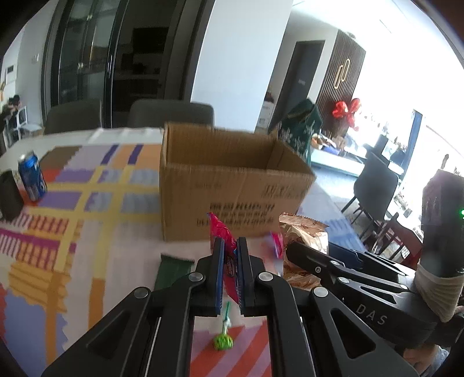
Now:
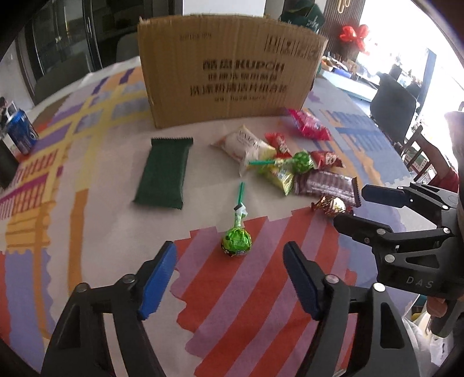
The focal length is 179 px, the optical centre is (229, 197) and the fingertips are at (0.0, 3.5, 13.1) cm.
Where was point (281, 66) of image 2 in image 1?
[272, 206]
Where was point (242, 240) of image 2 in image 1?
[227, 343]
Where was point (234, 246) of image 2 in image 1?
[222, 347]
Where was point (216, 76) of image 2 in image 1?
[218, 214]
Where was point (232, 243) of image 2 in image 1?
[221, 345]
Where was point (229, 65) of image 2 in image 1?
[231, 206]
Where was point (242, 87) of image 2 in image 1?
[237, 222]
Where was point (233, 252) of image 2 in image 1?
[220, 349]
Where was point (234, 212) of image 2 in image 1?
[222, 323]
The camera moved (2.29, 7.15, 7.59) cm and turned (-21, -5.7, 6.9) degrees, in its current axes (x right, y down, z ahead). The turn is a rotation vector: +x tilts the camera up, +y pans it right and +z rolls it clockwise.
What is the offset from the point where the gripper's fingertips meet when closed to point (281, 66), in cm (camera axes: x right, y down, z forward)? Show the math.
Same point in image 1: (272, 206)
Lens distortion: too large to triangulate
Estimated depth ≈ 17.3 cm
Right of the camera ≈ 6.5 cm
Down from the camera ≈ -16.4 cm
From the fingertips = (right, down, depth) − fingertips = (6.5, -16.4, 17.3) − (0.0, 3.5, 13.1) = (6.5, -19.9, 4.2) cm
Would the fingertips close on that exact spot? no
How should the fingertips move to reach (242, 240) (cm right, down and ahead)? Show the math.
Same point in image 1: (227, 343)
Lens distortion: too large to triangulate
Estimated depth ≈ 13.4 cm
Right of the camera = (x − centre x) × depth ÷ focal length = (242 − 229) × 13.4 ÷ 179 = 1.0 cm
Down from the camera = (y − centre y) × depth ÷ focal length = (240 − 197) × 13.4 ÷ 179 = 3.2 cm
From the fingertips = (right, down, depth) − fingertips = (1.0, 3.2, 13.4) − (0.0, 3.5, 13.1) = (1.0, -0.3, 0.3) cm
Would the fingertips close on that exact spot? yes
